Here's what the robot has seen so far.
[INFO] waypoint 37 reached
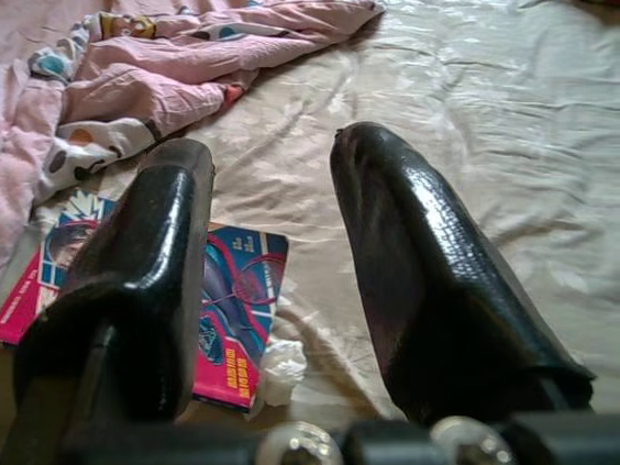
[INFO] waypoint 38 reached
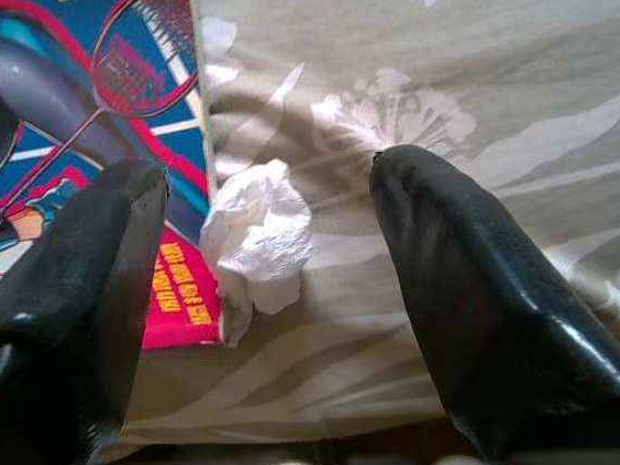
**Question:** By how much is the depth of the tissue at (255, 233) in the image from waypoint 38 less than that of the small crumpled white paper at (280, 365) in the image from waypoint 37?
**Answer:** 183 mm

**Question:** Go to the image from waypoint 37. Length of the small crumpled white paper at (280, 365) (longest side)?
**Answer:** 44 mm

